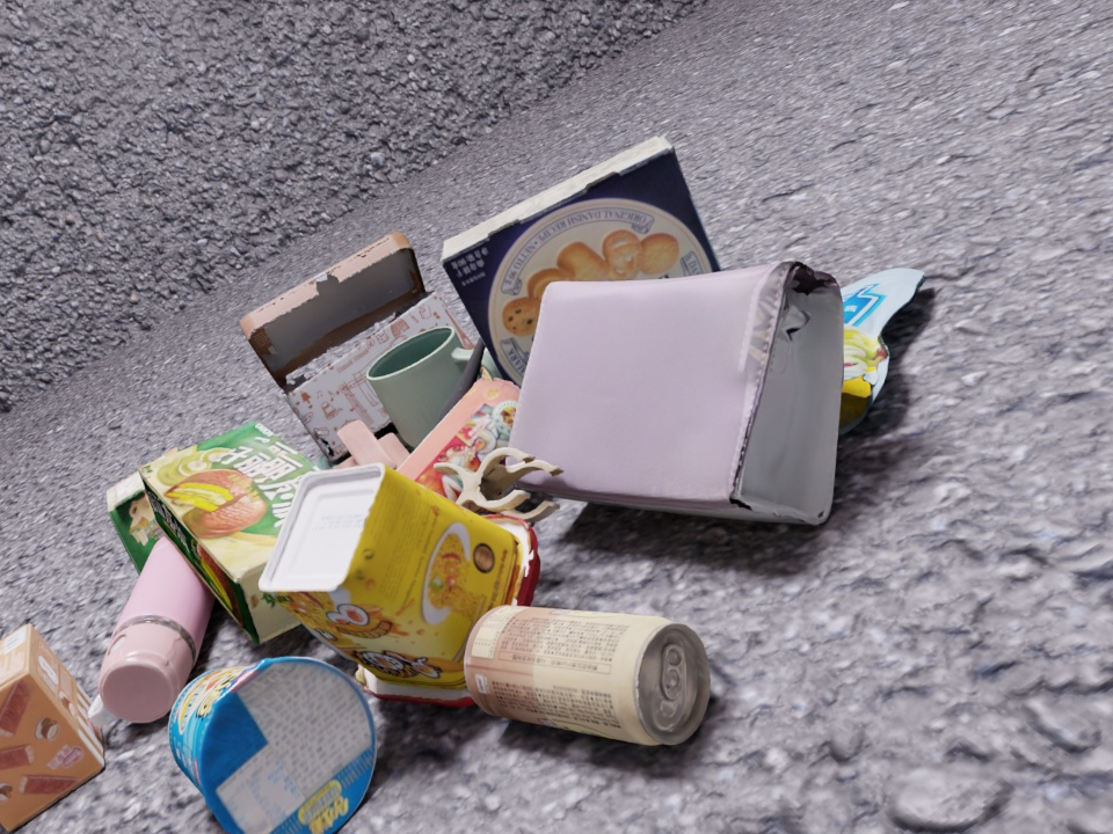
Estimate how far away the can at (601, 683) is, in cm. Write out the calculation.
Opposite edges: (463, 662), (710, 686)
Physical size ~ 12.2 cm
Apparent size = sqrt((710 - 463)**2 + (686 - 662)**2) = 248 px
Focal length ~ 1060 px
Distance from the camera = focal length * physical size / apparent size = 1060 * 12.2 / 248 = 52.1 cm
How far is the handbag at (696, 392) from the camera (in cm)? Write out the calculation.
Opposite edges: (519, 394), (841, 392)
Physical size ~ 19.5 cm
Apparent size = sqrt((841 - 519)**2 + (394 - 392)**2) = 322 px
Distance from the camera = focal length * physical size / apparent size = 1060 * 19.5 / 322 = 64.2 cm
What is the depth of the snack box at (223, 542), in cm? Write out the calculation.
Opposite edges: (257, 423), (257, 643)
Physical size ~ 17.4 cm
Apparent size = 643 - 423 = 220 px
Distance from the camera = focal length * physical size / apparent size = 1060 * 17.4 / 220 = 83.8 cm
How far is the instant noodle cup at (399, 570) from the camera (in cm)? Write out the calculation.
Opposite edges: (292, 501), (530, 600)
Physical size ~ 14.6 cm
Apparent size = sqrt((530 - 292)**2 + (600 - 501)**2) = 258 px
Distance from the camera = focal length * physical size / apparent size = 1060 * 14.6 / 258 = 60.0 cm
